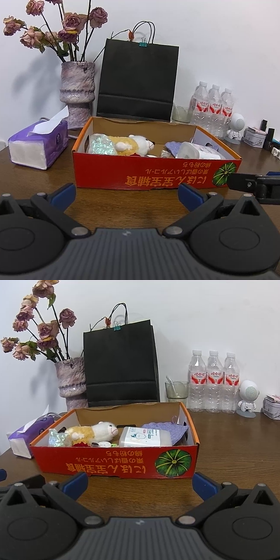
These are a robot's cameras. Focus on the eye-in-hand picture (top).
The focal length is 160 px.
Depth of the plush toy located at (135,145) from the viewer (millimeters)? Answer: About 326 mm from the camera.
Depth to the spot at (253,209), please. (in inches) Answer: Roughly 2.8 in from the viewpoint.
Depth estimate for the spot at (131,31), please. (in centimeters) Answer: 53.3 cm or so.
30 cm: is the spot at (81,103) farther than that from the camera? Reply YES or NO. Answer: YES
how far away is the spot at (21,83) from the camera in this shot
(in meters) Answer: The spot at (21,83) sits about 0.577 m away.
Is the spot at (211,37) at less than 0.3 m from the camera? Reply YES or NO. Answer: NO
